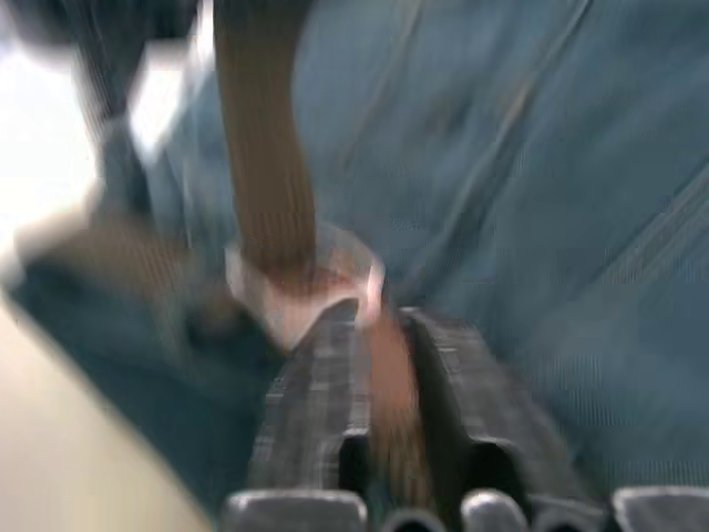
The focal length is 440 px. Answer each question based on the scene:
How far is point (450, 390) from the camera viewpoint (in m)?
0.07

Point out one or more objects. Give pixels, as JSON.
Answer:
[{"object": "buckle", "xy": [312, 284]}]

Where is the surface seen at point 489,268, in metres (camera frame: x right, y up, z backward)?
(0.053, -0.001, -0.175)

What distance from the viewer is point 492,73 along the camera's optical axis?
0.22 m

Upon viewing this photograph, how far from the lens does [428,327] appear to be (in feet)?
0.26

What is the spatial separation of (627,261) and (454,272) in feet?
0.20

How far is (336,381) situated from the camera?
0.216 ft

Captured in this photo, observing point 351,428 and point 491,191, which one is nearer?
point 351,428

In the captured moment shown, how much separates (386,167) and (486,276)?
0.08 m

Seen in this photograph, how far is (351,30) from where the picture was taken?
28.9cm

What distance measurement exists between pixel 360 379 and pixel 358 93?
0.23 metres

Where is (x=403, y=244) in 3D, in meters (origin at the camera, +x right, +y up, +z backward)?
(0.021, 0.009, -0.193)

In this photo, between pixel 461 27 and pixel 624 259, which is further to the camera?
pixel 461 27

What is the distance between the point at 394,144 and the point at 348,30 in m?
0.12

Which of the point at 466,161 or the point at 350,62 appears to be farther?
the point at 350,62

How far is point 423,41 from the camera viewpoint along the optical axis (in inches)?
10.19

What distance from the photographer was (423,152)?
0.699 ft

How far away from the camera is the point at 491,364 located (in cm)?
7.1
